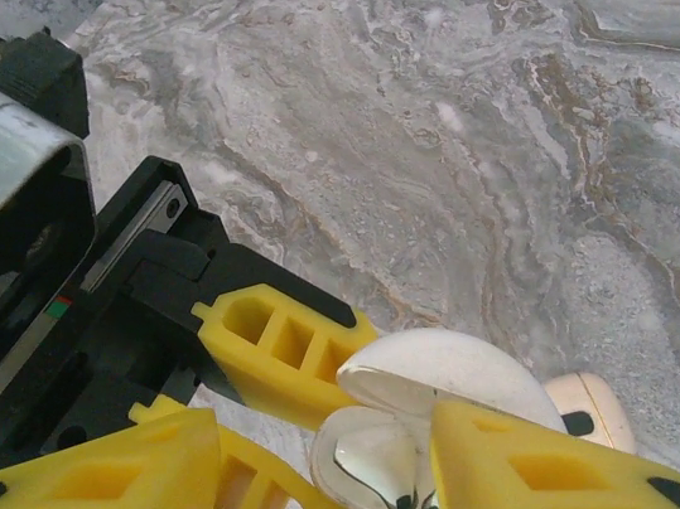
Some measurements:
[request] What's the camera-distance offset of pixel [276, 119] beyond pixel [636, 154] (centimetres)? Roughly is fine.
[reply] approximately 8 cm
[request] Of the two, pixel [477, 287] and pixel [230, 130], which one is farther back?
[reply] pixel [230, 130]
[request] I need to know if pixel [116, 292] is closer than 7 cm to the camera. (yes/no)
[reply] no
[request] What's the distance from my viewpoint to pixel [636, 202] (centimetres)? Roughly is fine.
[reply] approximately 33 cm
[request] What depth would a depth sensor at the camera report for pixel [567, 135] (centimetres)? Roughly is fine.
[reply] approximately 36 cm
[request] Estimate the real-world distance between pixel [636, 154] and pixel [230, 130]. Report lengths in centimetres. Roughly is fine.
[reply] approximately 32 cm
